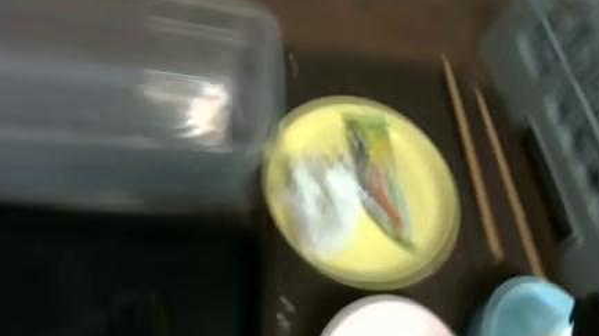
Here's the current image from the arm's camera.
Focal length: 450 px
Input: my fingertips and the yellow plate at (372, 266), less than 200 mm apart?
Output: No.
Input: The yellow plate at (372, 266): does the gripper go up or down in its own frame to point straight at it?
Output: down
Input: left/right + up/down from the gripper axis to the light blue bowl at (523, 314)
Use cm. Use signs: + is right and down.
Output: [14, 23]
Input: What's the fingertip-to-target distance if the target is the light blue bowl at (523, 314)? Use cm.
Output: 35
